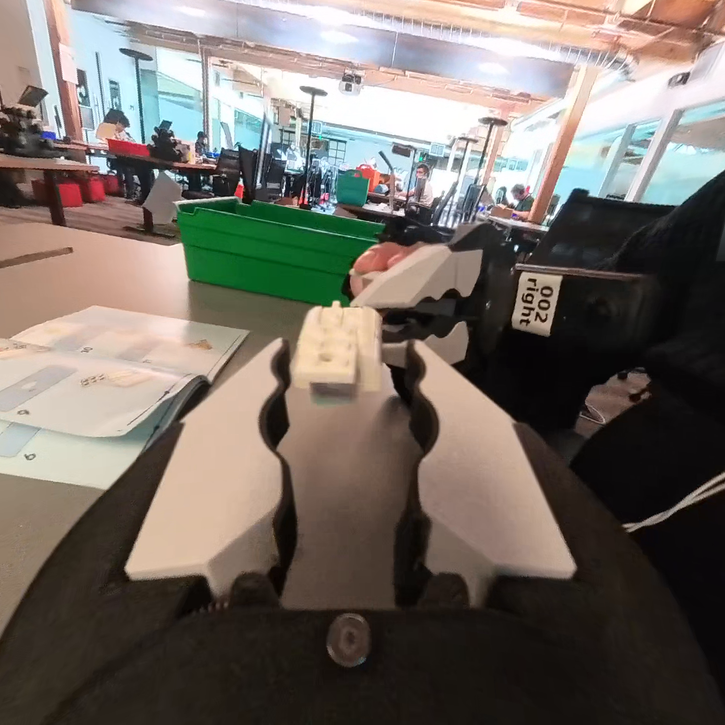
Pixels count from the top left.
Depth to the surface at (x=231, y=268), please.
Roughly 53.5 centimeters
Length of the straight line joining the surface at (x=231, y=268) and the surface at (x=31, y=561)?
Roughly 43.5 centimeters
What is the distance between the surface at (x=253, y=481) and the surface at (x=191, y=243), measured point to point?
Roughly 52.8 centimeters
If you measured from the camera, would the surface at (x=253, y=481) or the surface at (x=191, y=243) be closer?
The surface at (x=253, y=481)
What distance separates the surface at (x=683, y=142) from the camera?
Roughly 502.7 centimeters
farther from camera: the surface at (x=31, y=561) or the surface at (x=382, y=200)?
The surface at (x=382, y=200)
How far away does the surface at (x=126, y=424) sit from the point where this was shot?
Roughly 21.0 centimeters
